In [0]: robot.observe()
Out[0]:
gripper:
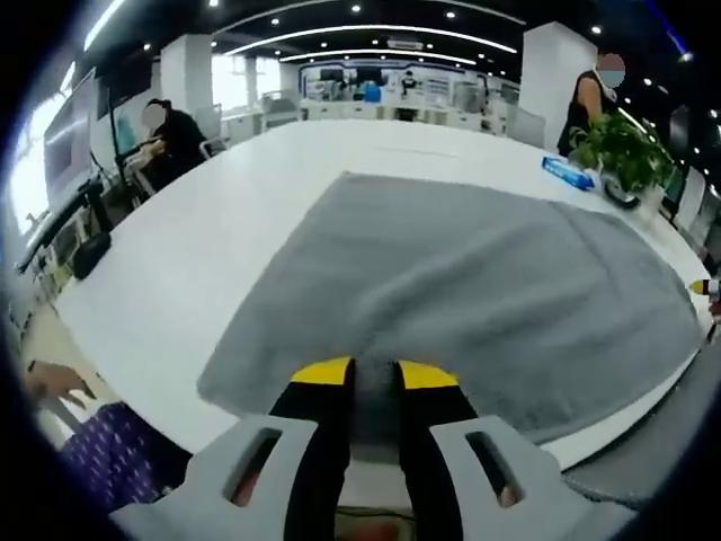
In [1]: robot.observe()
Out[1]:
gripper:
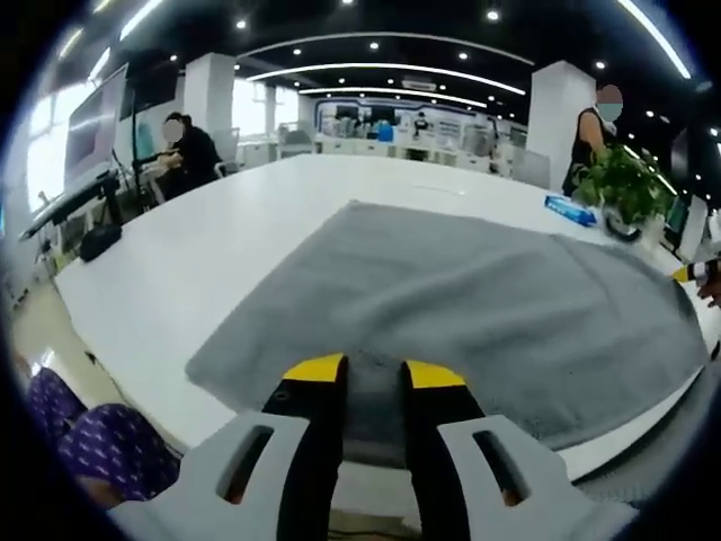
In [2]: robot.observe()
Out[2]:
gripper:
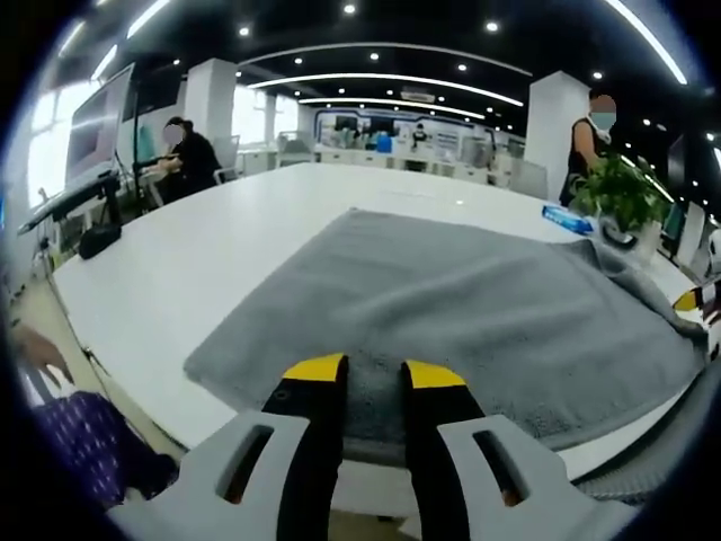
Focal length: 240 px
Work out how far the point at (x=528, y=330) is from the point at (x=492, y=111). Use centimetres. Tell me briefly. About 667.4 centimeters apart.
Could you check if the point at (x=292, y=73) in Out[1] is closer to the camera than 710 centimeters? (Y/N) Y
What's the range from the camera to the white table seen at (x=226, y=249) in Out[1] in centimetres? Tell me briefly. I'd estimate 22.6 centimeters.
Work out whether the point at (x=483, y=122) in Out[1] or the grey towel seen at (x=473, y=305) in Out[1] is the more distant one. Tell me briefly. The point at (x=483, y=122) in Out[1].
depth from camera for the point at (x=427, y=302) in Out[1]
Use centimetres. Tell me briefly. I'd say 17.5 centimeters.
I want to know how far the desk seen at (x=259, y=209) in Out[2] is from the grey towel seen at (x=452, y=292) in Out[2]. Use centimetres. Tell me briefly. About 33.5 centimeters, straight-line.
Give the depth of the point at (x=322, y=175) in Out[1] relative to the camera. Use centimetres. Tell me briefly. Roughly 59.3 centimeters from the viewpoint.
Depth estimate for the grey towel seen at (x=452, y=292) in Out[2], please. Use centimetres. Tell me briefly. Maybe 19.7 centimeters.
